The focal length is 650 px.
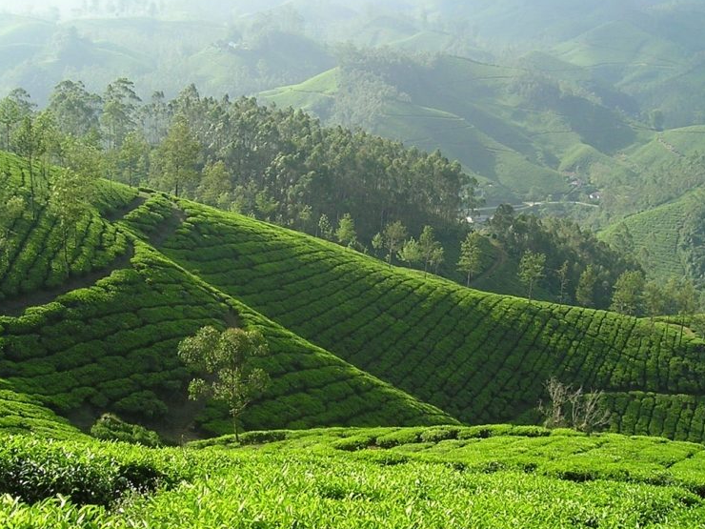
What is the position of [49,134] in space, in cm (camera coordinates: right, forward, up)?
(-3410, 7463, 1461)

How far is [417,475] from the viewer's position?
19348 mm

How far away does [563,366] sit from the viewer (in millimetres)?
69708

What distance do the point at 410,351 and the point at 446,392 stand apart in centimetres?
565

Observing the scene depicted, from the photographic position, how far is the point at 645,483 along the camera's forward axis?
2615 centimetres

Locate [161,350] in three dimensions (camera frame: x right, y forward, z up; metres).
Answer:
(-13.19, 45.83, -5.95)

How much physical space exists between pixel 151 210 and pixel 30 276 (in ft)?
89.9

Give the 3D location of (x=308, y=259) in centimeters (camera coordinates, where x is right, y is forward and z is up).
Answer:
(-508, 7599, 54)

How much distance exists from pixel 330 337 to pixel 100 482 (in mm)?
47483

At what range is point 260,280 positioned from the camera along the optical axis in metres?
66.8

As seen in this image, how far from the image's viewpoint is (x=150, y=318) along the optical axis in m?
48.9

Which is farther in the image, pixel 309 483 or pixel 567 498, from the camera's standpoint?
pixel 567 498

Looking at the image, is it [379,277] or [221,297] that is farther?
[379,277]

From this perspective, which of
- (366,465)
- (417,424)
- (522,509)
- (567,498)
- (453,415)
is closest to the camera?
(522,509)

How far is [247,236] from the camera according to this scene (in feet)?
251

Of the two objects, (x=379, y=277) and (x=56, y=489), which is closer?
(x=56, y=489)

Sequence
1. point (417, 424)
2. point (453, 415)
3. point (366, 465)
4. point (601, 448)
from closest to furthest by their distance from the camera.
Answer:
point (366, 465), point (601, 448), point (417, 424), point (453, 415)

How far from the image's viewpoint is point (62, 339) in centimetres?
4376

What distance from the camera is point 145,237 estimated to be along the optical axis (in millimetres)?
67311

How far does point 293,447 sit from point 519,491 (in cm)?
1728

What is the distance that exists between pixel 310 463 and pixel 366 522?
13.0m

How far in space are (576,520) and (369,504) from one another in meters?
5.73

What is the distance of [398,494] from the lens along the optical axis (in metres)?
13.8
